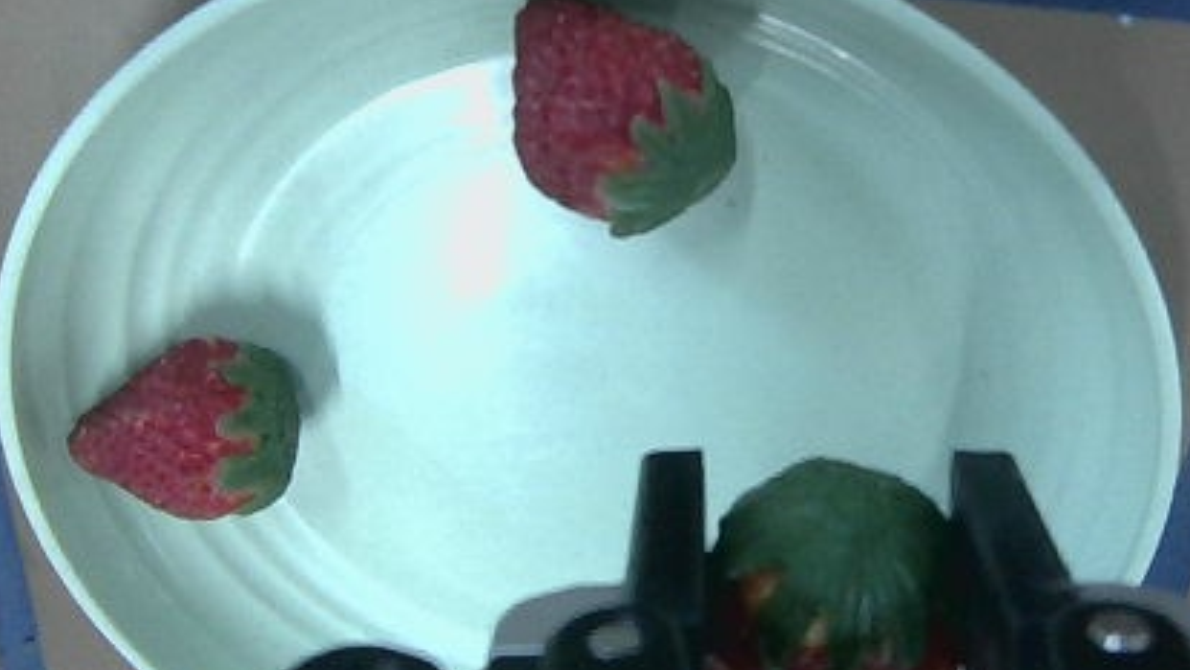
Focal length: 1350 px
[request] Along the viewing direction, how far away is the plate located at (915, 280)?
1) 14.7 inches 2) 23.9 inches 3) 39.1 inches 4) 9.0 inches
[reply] 4)
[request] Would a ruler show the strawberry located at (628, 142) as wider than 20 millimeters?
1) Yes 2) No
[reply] 1)
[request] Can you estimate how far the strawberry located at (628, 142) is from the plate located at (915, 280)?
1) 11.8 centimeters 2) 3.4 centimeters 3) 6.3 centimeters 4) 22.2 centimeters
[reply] 3)
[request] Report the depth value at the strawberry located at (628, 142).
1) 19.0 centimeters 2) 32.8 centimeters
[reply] 1)
